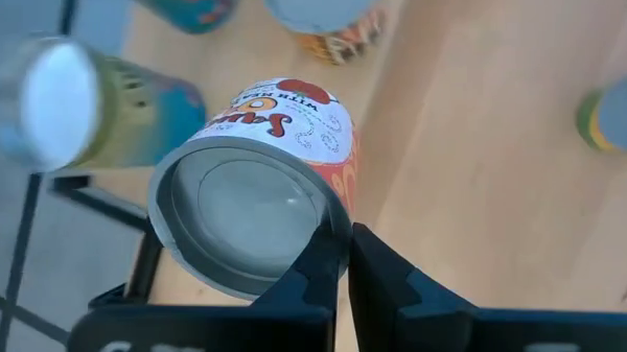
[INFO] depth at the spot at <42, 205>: 1.55 m
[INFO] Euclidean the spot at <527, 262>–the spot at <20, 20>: 2.09 m
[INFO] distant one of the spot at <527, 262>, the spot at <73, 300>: the spot at <73, 300>
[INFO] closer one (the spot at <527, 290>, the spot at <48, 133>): the spot at <48, 133>
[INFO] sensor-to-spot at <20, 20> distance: 1.51 m
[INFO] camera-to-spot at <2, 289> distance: 1.64 m
